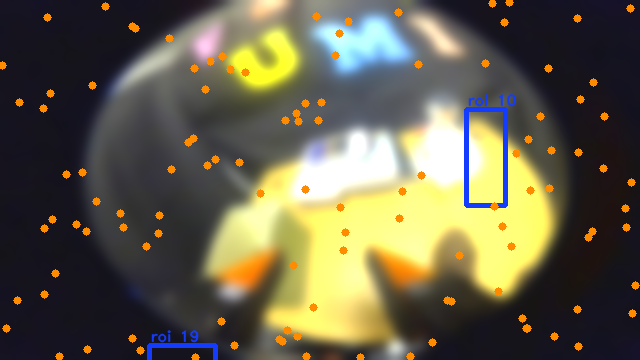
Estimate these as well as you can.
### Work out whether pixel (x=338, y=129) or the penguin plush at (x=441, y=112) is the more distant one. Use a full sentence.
Of pixel (x=338, y=129) and the penguin plush at (x=441, y=112), the one sitting further away is pixel (x=338, y=129).

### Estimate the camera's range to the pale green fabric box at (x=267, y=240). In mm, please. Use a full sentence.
The depth at the pale green fabric box at (x=267, y=240) is 273 millimeters.

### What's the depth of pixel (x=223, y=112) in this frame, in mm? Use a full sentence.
Pixel (x=223, y=112) is at a depth of 703 millimeters.

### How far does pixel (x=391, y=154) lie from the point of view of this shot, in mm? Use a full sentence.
The estimated depth of pixel (x=391, y=154) from the camera is 443 millimeters.

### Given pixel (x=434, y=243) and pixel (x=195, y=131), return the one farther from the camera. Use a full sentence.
Given pixel (x=434, y=243) and pixel (x=195, y=131), the farther one from the lens is pixel (x=195, y=131).

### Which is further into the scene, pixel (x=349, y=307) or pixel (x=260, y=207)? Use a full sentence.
From the camera's viewpoint, the farther of pixel (x=349, y=307) and pixel (x=260, y=207) is pixel (x=260, y=207).

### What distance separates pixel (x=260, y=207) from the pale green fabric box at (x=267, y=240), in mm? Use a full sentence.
The distance separating pixel (x=260, y=207) and the pale green fabric box at (x=267, y=240) is roughly 124 millimeters.

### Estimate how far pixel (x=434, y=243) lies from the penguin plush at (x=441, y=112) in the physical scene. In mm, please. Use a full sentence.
Measured in 3D, the distance from the penguin plush at (x=441, y=112) to pixel (x=434, y=243) is 390 millimeters.

